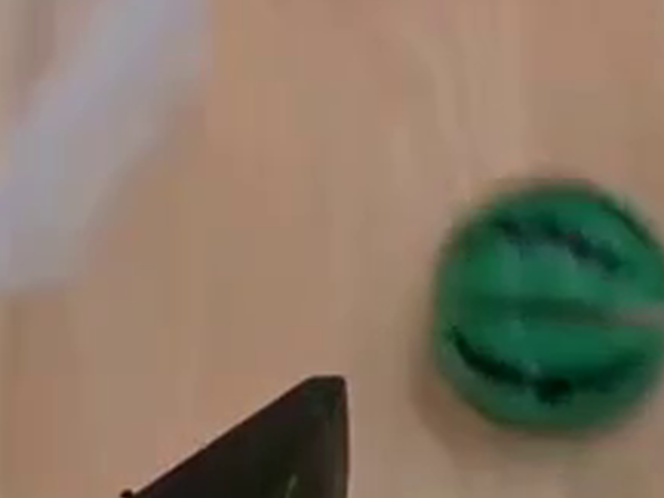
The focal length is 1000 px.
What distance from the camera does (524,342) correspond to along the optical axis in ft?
0.679

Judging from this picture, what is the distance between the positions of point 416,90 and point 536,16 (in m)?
0.045

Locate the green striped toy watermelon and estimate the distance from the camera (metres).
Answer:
(551, 305), 0.208 metres

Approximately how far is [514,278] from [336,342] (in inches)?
2.48

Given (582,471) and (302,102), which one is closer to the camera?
(582,471)

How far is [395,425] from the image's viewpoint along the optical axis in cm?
25.1

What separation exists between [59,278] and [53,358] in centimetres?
2.1

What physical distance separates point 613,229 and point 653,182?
2.60 inches

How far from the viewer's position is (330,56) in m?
0.290

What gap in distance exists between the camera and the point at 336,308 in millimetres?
262

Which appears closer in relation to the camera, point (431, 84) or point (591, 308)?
point (591, 308)

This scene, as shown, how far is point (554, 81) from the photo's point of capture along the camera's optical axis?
286 mm

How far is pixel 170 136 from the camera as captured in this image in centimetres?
28.1

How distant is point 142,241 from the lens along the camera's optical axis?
0.886 ft

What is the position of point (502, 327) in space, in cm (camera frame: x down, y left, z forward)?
(1.7, -3.7, 21.0)

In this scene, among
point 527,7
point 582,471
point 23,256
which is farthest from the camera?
point 527,7

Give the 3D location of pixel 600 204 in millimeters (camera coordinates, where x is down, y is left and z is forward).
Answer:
(-10, -62, 222)

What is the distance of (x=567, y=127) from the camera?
0.920 ft
